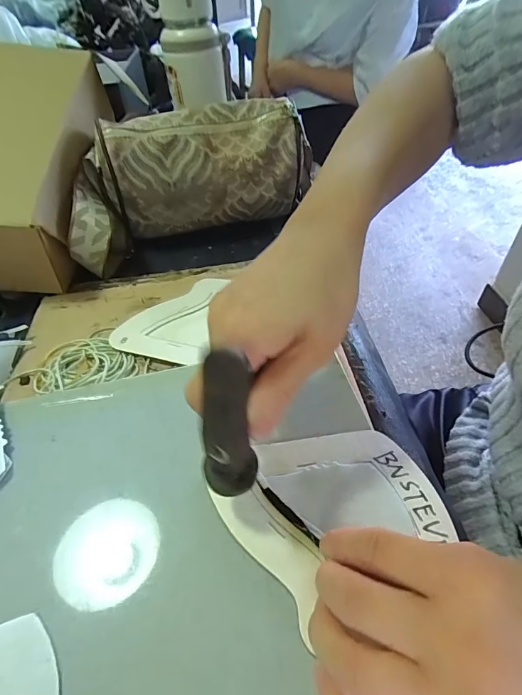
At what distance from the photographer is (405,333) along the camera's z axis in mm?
1332

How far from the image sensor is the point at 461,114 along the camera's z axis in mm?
269

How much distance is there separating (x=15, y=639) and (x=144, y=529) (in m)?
0.07

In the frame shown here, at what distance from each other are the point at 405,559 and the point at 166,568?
127 mm

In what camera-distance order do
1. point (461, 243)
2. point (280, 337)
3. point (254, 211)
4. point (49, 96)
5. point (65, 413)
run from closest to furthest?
1. point (280, 337)
2. point (65, 413)
3. point (254, 211)
4. point (49, 96)
5. point (461, 243)

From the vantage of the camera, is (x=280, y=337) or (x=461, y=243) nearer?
(x=280, y=337)

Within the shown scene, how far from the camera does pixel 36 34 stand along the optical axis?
1080 mm

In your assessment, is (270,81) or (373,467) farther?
(270,81)

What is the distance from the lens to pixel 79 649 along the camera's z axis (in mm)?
192

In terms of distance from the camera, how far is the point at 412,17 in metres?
1.06

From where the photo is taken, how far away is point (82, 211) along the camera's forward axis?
0.40 m

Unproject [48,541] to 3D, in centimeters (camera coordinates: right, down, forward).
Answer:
(-12.1, 11.0, 22.6)

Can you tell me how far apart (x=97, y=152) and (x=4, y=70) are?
0.795 ft

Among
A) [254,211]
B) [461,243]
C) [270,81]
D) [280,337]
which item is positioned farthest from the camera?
[461,243]

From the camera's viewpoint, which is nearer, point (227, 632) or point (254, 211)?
point (227, 632)

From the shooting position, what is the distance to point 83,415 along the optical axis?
0.28 metres

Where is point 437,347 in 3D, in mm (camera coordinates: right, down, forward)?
(604, -1, 1361)

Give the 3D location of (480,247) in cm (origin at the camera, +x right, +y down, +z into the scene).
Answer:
(95.3, -43.4, 173.1)

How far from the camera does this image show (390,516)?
8.79 inches

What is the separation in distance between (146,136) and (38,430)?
321 millimetres

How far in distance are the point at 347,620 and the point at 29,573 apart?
0.17 m

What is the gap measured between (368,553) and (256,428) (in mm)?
72

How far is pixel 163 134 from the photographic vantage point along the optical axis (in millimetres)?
430
